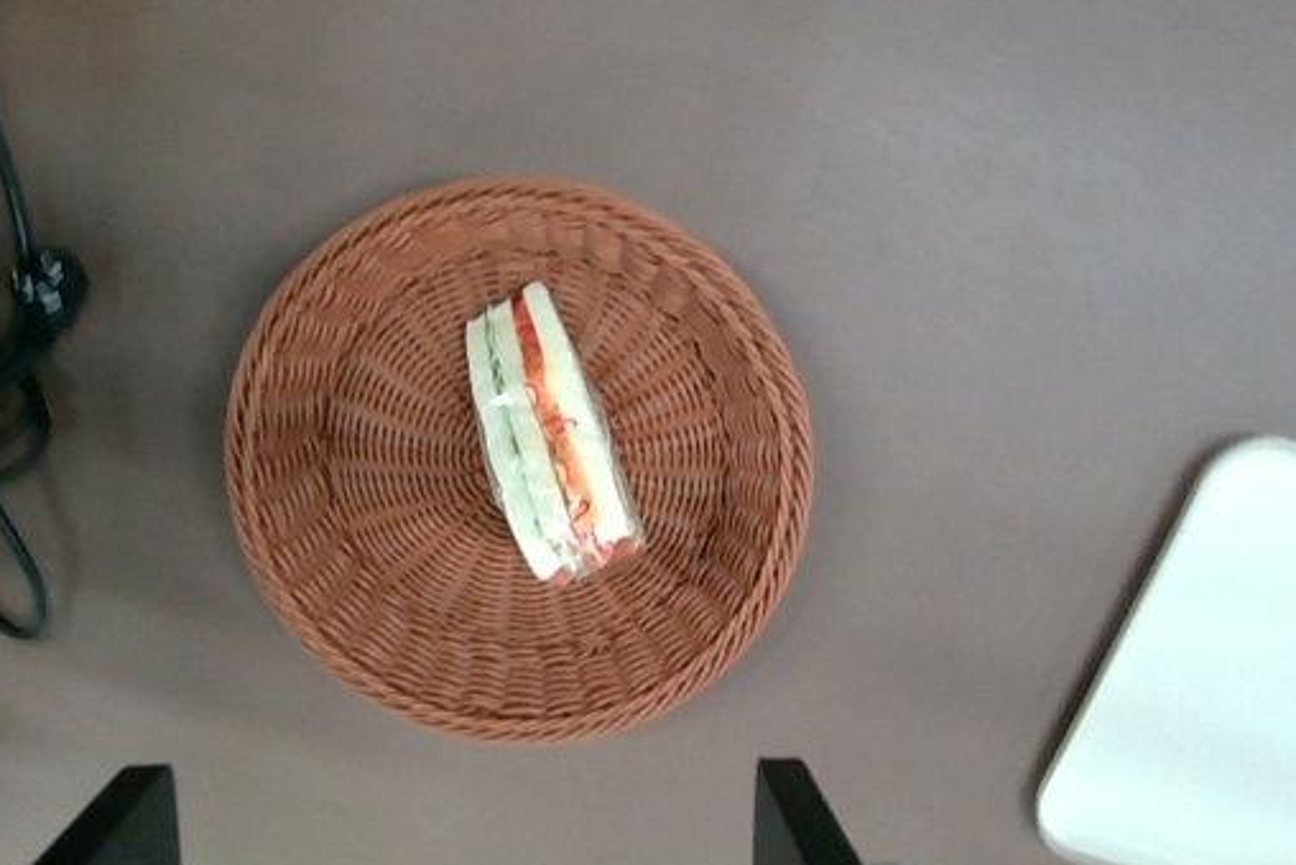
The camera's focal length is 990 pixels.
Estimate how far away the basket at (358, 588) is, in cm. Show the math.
Actual span ≈ 29.2 cm
Edge pixels: (225, 460), (812, 460)
Span in the image = 812 - 225 = 587 px
Depth = focal length * actual span / span in the image = 990 * 29.2 / 587 = 49.2 cm
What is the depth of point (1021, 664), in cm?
56.5
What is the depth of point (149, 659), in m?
0.587
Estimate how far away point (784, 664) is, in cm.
57.0
